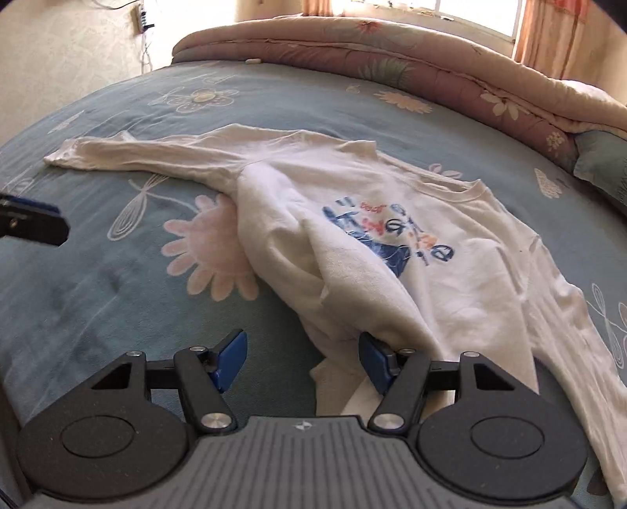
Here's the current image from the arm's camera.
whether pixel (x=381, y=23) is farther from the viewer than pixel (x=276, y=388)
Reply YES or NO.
YES.
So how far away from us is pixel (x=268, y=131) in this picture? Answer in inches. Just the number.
16.0
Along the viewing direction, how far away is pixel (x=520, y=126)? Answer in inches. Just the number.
21.8
